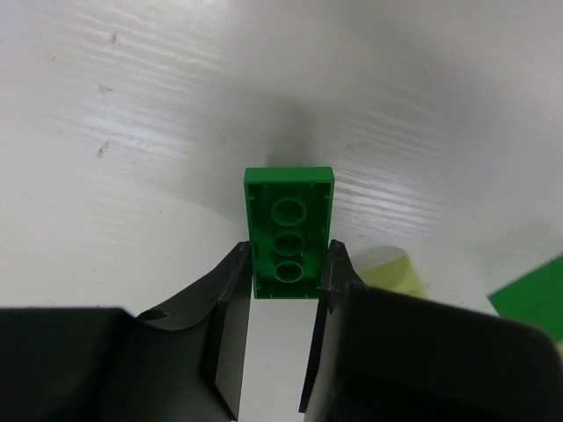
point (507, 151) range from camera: 14.3 cm.
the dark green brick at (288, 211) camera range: 13.2 cm.
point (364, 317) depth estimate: 3.4 cm.
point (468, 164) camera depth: 14.6 cm.
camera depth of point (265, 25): 11.5 cm.
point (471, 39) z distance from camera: 11.8 cm.
